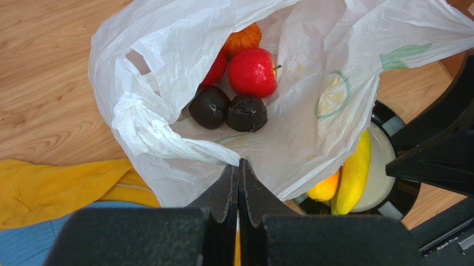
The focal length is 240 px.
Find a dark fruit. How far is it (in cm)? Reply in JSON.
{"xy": [209, 103], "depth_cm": 34.8}
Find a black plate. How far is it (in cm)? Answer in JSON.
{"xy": [402, 196], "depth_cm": 36.1}
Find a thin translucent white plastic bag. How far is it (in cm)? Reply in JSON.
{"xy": [336, 41], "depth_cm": 30.7}
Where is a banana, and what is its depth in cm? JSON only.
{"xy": [354, 174], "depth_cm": 31.1}
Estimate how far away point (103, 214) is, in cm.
3.3
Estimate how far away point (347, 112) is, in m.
0.264
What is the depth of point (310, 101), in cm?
32.5
